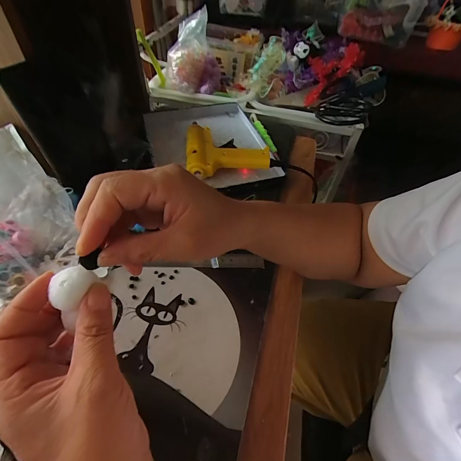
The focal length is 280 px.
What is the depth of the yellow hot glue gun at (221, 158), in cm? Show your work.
Opposite edges: (186, 138), (269, 167)
Physical size ≈ 13.9 cm
Size in the image = sqrt((269 - 186)^2 + (167 - 138)^2) = 88 px
Depth = focal length * physical size / size in the image = 280 * 13.9 / 88 = 44.2 cm
